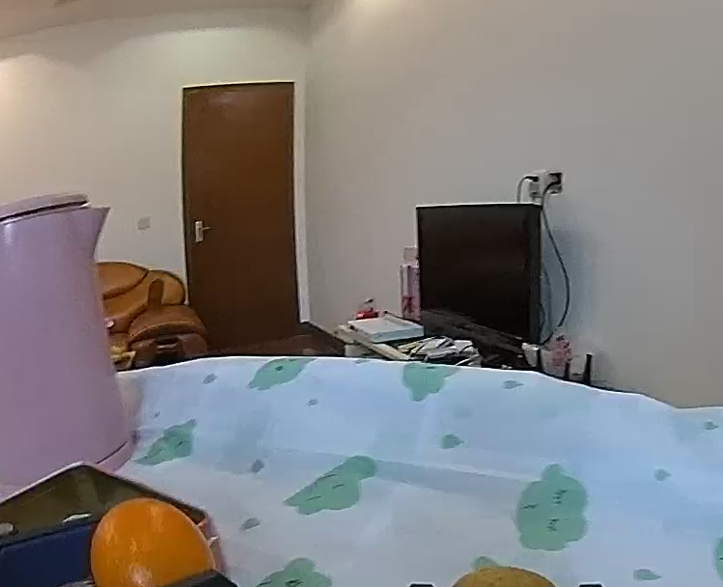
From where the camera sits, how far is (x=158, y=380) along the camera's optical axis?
21.61 inches

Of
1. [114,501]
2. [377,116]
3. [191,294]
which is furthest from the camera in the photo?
[191,294]

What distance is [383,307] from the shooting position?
3.211m

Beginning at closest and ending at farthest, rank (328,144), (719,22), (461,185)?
1. (719,22)
2. (461,185)
3. (328,144)

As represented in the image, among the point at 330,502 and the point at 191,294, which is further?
the point at 191,294

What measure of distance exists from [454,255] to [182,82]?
3.123m

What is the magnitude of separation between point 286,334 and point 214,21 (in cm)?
261.5

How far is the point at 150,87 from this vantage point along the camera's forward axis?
4.187m

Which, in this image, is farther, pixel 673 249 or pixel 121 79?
pixel 121 79

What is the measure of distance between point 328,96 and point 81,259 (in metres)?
3.770

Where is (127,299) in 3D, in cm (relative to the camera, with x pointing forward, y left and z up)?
(376.4, 156.2, 3.7)

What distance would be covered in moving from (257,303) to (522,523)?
4366mm

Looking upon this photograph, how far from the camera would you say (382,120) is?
3109mm

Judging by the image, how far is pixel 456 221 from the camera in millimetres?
2167

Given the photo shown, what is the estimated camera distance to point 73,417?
431 mm

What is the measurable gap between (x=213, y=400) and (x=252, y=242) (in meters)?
4.143

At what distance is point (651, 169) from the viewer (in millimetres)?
1448

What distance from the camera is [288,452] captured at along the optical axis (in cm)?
43.1

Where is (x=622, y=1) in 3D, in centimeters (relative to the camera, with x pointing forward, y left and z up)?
(149.6, -68.4, 91.7)

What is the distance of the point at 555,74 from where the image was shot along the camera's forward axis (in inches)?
70.75

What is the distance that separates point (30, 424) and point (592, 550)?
1.367 ft

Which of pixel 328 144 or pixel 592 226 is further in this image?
pixel 328 144

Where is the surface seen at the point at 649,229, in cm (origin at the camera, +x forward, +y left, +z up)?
(146.4, -75.2, 20.3)
